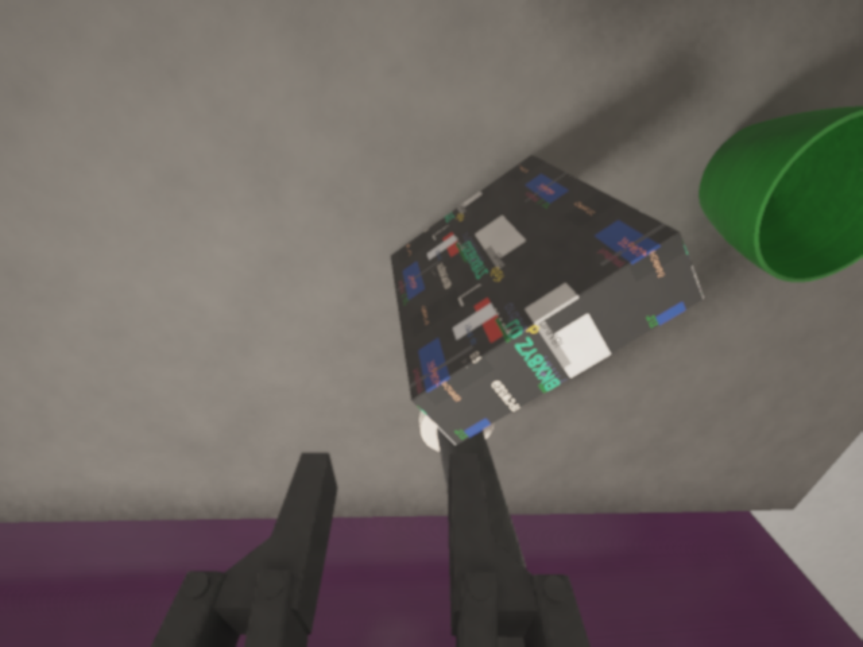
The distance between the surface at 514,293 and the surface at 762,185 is 24.1 cm.
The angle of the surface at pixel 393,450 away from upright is 90 deg.
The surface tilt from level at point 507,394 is 0 deg.
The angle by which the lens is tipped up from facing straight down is 32 deg.
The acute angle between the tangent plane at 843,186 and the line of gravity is 12 deg.
